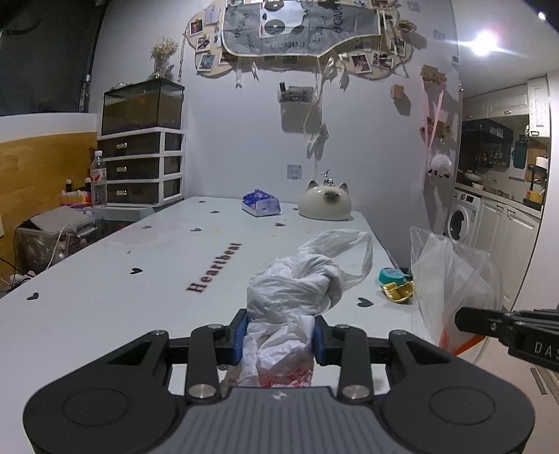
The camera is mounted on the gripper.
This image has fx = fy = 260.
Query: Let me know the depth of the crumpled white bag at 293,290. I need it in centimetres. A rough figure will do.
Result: 14
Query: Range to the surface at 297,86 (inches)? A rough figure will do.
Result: 31
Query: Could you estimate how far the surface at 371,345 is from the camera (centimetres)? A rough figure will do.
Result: 9
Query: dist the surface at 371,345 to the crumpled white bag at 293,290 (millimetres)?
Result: 55
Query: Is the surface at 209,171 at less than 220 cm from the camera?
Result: yep
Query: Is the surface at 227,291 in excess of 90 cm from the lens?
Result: nope
